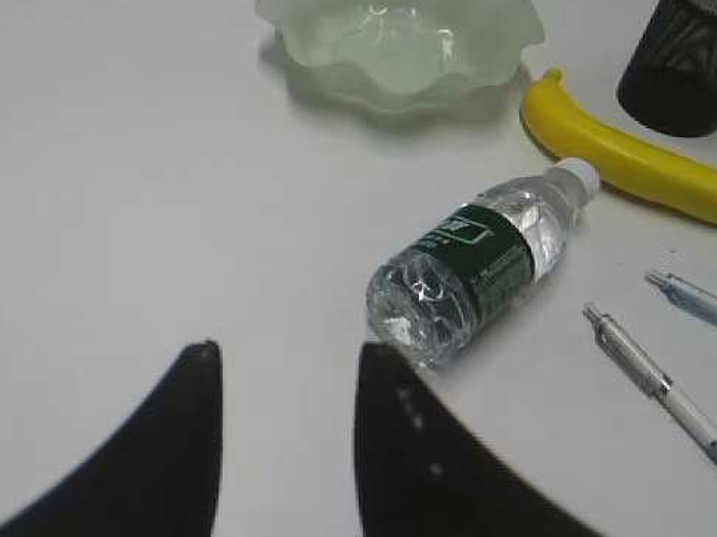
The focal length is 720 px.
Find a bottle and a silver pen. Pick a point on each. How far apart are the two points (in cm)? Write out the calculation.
Bottle: at (459, 275), depth ~ 37.0 cm
Silver pen: at (614, 338), depth ~ 41.1 cm
Difference in the image plane ~ 10.5 cm
Depth difference = 41.1 - 37.0 = 4.1 cm
Straight-line distance = sqrt(difference in the image plane**2 + depth difference**2) = sqrt(10.5**2 + 4.1**2) = 11.3 cm
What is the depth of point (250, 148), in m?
0.51
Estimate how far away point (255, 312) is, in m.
0.42
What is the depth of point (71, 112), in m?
0.53
